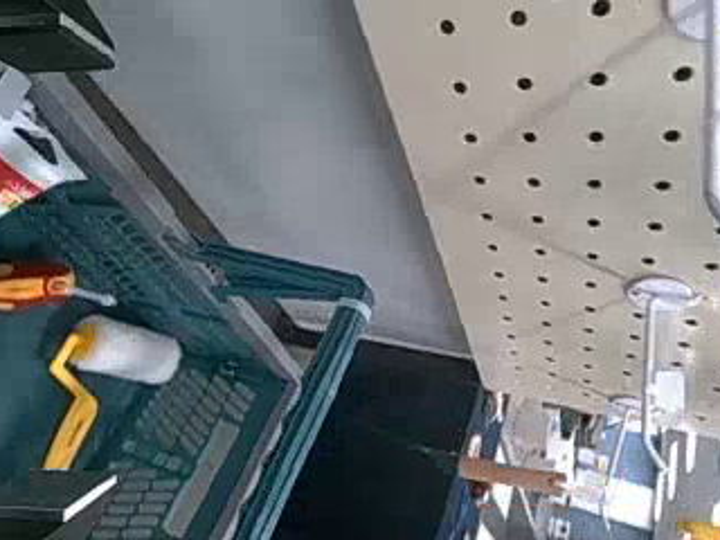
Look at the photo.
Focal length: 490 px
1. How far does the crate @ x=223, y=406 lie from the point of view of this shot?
Approximately 405 millimetres
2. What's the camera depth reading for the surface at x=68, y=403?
Approximately 388 millimetres
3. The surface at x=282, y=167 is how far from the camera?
Approximately 371 millimetres
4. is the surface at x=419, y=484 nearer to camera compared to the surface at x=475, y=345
No
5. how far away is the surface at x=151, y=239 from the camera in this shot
Approximately 289 millimetres
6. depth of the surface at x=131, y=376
Approximately 396 millimetres
